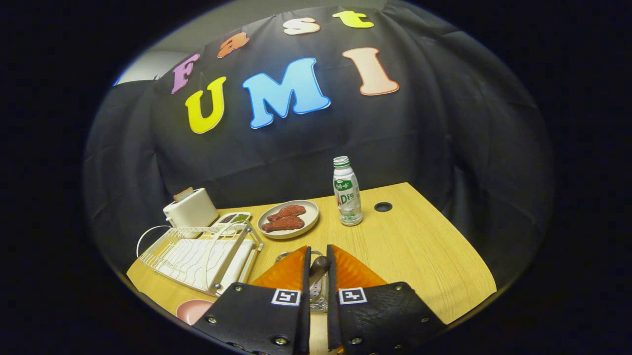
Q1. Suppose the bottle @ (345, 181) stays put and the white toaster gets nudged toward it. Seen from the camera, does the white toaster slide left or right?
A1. right

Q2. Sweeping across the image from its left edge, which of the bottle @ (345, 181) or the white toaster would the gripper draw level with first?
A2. the white toaster

